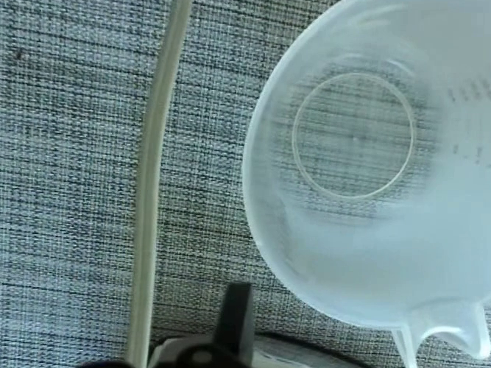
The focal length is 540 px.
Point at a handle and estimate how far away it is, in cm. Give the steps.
Position in the image: (450, 320)
Edges: (398, 348), (486, 322)
Size in pixels = sqrt((486 - 398)^2 + (348 - 322)^2) = 92 px
Physical size: about 3.8 cm
Distance = focal length * physical size / size in pixels = 540 * 3.8 / 92 = 22.3 cm
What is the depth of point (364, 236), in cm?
31.8
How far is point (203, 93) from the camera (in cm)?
29.4
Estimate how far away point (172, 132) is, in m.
0.298
